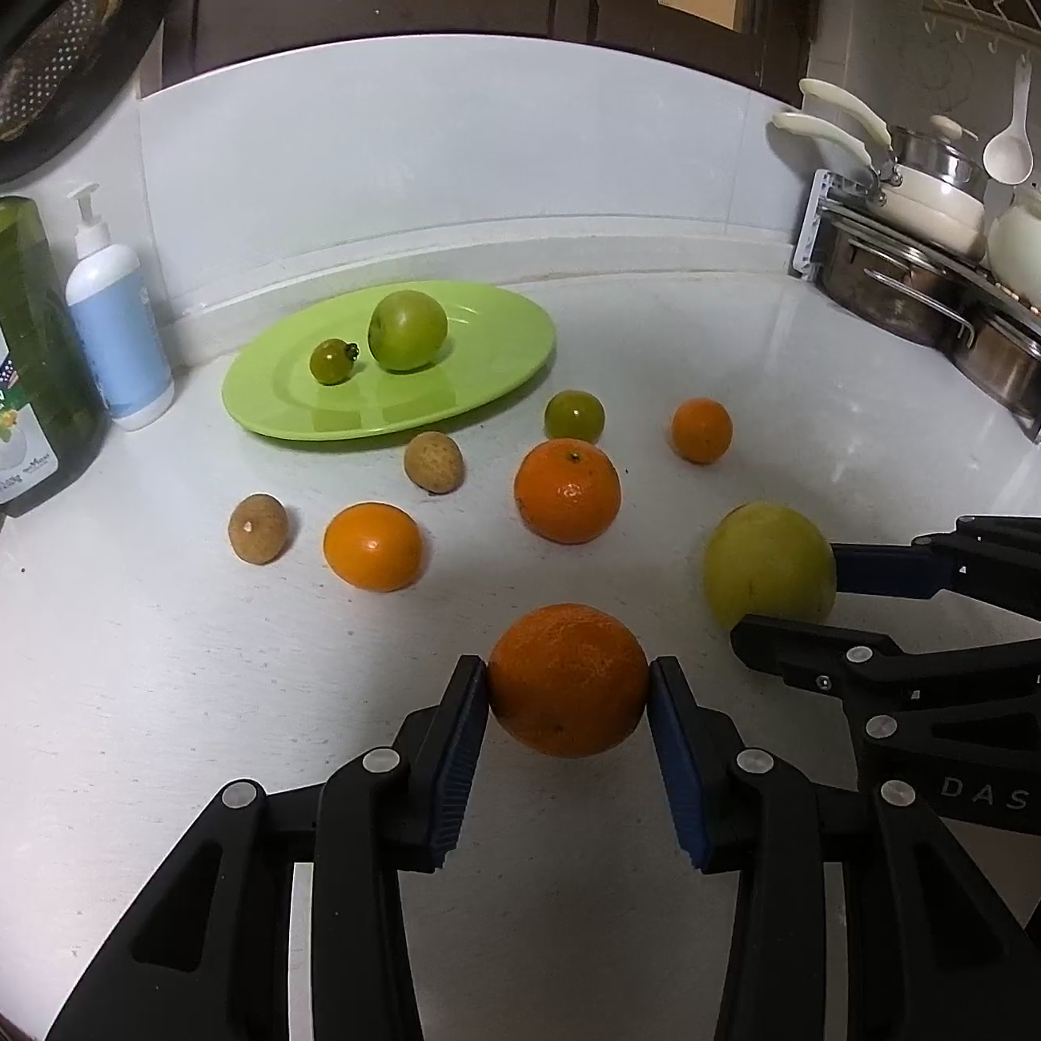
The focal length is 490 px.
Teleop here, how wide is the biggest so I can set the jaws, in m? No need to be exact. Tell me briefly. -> Maybe 0.04 m.
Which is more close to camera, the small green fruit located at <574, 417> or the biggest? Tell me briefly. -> The biggest, by the look of it.
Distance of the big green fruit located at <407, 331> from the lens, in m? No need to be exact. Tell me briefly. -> 0.25 m or so.
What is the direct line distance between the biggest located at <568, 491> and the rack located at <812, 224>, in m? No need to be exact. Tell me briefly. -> Estimated: 0.59 m.
